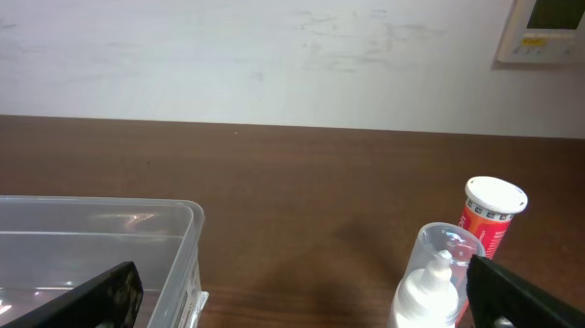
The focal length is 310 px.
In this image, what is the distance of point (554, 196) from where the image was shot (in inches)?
17.27

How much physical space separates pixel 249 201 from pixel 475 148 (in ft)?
1.415

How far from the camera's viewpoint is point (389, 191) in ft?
1.439

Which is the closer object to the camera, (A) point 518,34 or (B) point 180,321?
(B) point 180,321

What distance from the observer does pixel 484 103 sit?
599 millimetres

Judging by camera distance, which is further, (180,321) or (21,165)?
(21,165)

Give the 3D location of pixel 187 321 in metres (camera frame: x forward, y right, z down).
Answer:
(0.221, -0.075, 0.113)

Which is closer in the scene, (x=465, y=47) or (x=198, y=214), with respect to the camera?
(x=198, y=214)

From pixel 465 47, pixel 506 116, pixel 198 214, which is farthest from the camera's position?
pixel 506 116

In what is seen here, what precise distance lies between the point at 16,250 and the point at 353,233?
32.0cm

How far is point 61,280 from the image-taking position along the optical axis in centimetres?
28.0

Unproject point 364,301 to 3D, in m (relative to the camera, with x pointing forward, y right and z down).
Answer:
(0.281, 0.065, 0.125)

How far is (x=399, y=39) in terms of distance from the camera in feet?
1.842

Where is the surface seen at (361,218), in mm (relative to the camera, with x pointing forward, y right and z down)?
(385, 85, 68)

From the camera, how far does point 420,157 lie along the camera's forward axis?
21.04 inches

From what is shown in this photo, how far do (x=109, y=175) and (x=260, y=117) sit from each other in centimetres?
29.7

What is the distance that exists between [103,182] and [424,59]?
1.867ft

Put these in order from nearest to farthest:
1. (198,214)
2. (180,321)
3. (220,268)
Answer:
(180,321) → (198,214) → (220,268)

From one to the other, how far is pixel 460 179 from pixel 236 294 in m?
0.372

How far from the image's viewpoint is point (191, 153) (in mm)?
522

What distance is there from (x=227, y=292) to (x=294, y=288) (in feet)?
0.201

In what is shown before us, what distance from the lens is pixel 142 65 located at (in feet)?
1.939

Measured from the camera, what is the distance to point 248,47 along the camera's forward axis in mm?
576
